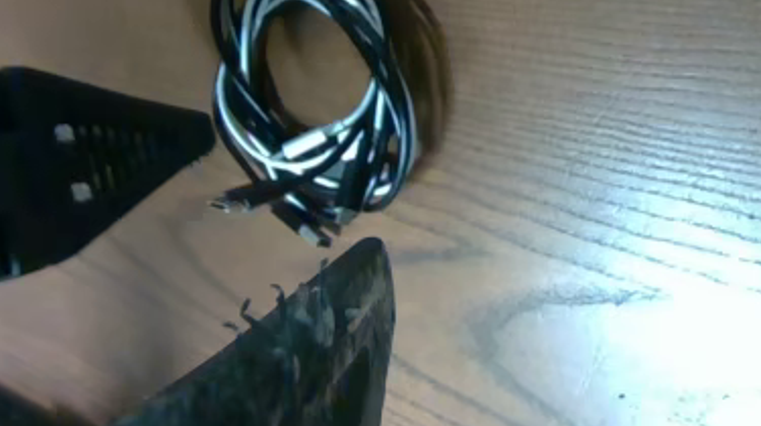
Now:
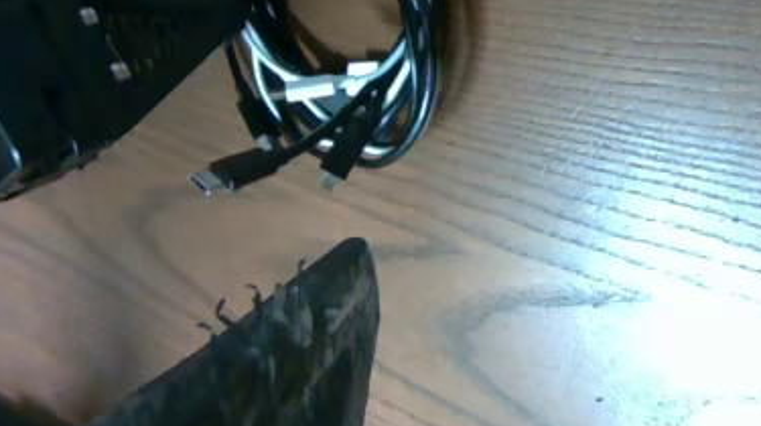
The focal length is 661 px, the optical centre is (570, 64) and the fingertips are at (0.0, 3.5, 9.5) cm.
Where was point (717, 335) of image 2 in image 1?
[734, 330]
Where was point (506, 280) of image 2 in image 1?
[531, 280]
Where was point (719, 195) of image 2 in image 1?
[735, 194]
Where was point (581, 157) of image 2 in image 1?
[603, 159]
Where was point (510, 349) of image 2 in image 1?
[535, 348]
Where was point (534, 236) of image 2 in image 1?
[558, 237]
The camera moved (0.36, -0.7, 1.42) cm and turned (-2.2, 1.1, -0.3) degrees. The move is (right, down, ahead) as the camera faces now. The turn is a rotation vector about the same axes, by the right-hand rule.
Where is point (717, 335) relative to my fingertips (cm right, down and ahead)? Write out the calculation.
In image 1: (734, 330)
Lens distortion: small
Corrected for the turn = (734, 330) rotated by (2.2, -1.1, 0.3) degrees = (717, 301)
Shift in y = 301 − 335 = -34 px
Pixels from centre = 301 − 64 = 237 px
Depth = (focal length × move down − pixels from centre × move ahead) ÷ shift = (661 × (-0.7) − 237 × 1.42) ÷ (-34) = (-462.7 − 336.54) ÷ (-34) = -799.24 ÷ (-34) = 23.5 cm
Right of the camera = (x − centre x) × depth ÷ focal length = (717 − 570) × 23.5 ÷ 661 = 5.2 cm
Down from the camera = (y − centre y) × depth ÷ focal length = (335 − 64) × 23.5 ÷ 661 = 9.6 cm
Offset = (right, down, depth) − fingertips = (5.2, 9.6, 23.5) − (0.0, 3.5, 9.5) = (5.2, 6.1, 14.0) cm
Between the fingers? no
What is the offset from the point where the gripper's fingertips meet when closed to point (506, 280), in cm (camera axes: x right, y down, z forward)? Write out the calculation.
In image 1: (531, 280)
Lens distortion: small
Corrected for the turn = (531, 280) rotated by (2.2, -1.1, 0.3) degrees = (518, 252)
Shift in y = 252 − 280 = -28 px
Pixels from centre = 252 − 64 = 188 px
Depth = (focal length × move down − pixels from centre × move ahead) ÷ shift = (661 × (-0.7) − 188 × 1.42) ÷ (-28) = (-462.7 − 266.96) ÷ (-28) = -729.66 ÷ (-28) = 26.1 cm
Right of the camera = (x − centre x) × depth ÷ focal length = (506 − 570) × 26.1 ÷ 661 = -2.5 cm
Down from the camera = (y − centre y) × depth ÷ focal length = (280 − 64) × 26.1 ÷ 661 = 8.5 cm
Offset = (right, down, depth) − fingertips = (-2.5, 8.5, 26.1) − (0.0, 3.5, 9.5) = (-2.5, 5.0, 16.6) cm
Between the fingers? no
